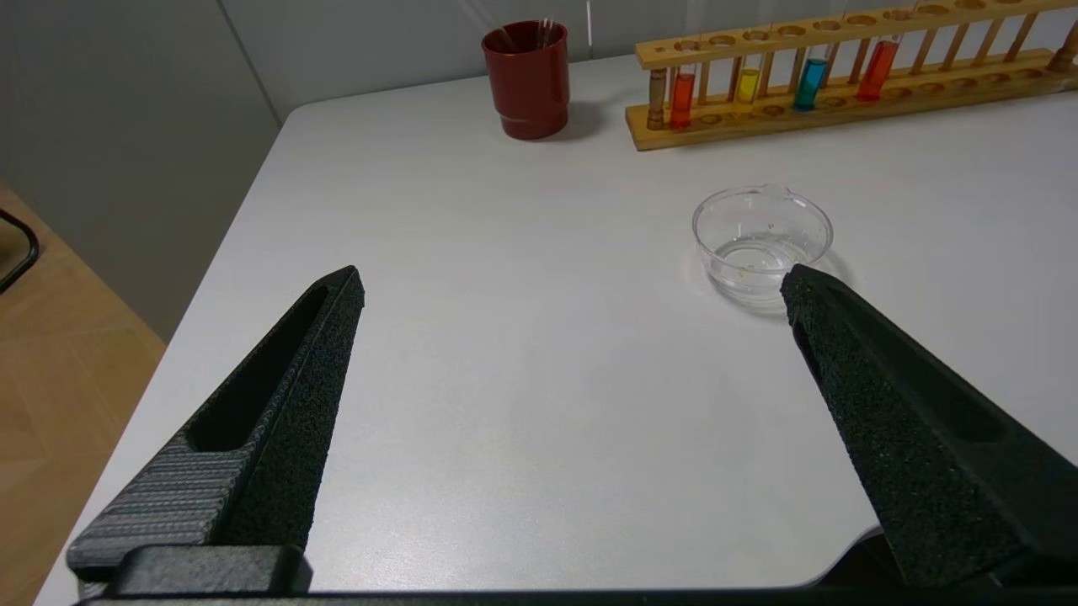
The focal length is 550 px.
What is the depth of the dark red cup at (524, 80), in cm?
51.5
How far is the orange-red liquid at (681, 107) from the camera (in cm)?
48.9
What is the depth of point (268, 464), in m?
0.08
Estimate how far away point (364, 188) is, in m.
0.51
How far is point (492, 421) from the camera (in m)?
0.33
